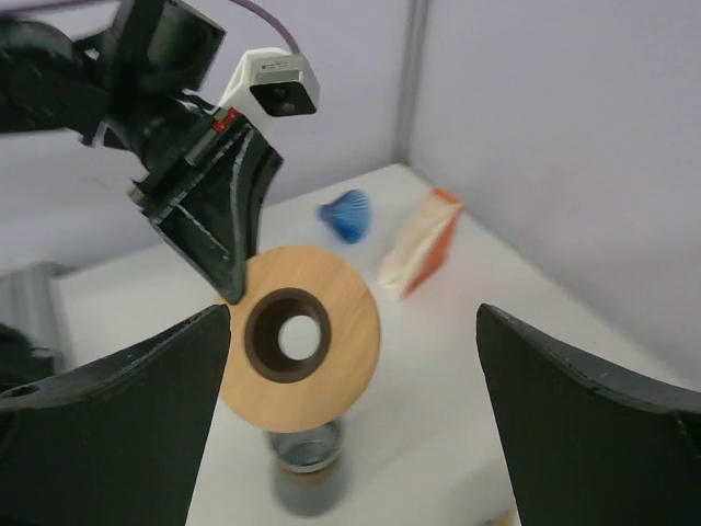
How far are the tips of the gripper jaws from the round wooden coaster near [280, 393] in centimetres? Answer in JSON. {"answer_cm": 14.1}
